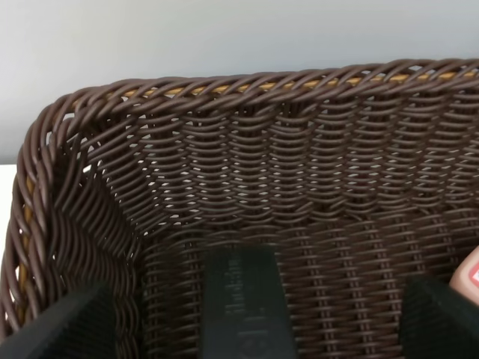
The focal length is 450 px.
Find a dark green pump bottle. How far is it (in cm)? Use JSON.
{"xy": [241, 303], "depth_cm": 17.3}
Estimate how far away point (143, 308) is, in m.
0.245
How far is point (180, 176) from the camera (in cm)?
23.8
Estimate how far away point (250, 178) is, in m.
0.245
